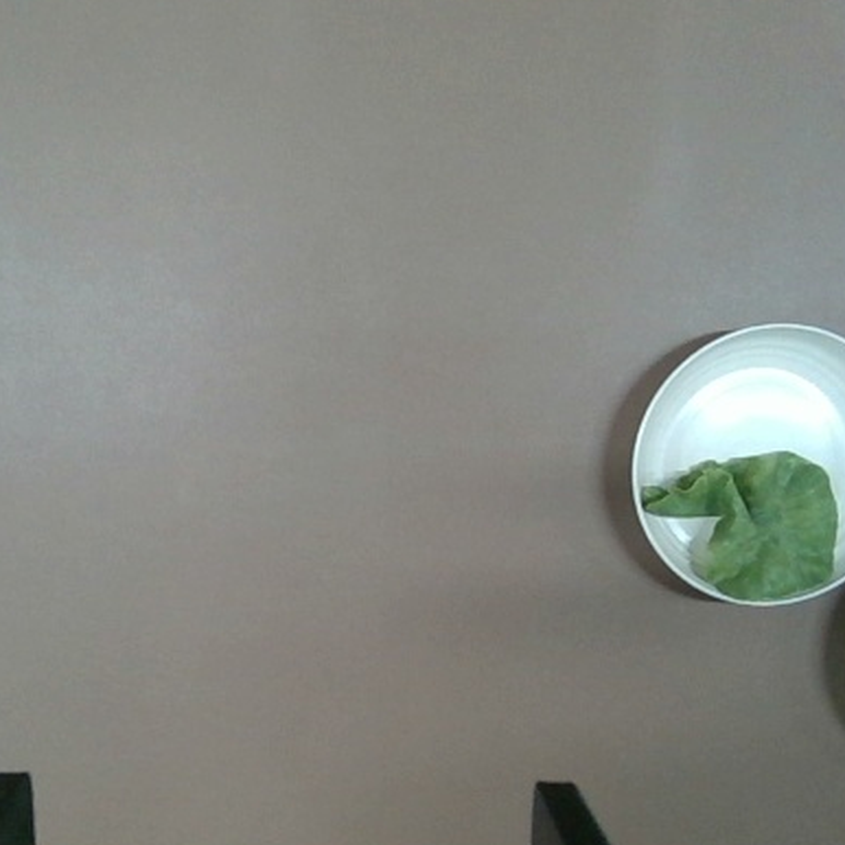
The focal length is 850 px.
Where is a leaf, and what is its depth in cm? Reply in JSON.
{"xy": [771, 548], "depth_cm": 60.4}
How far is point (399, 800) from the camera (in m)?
0.644
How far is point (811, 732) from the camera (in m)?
0.640
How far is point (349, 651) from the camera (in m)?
0.629
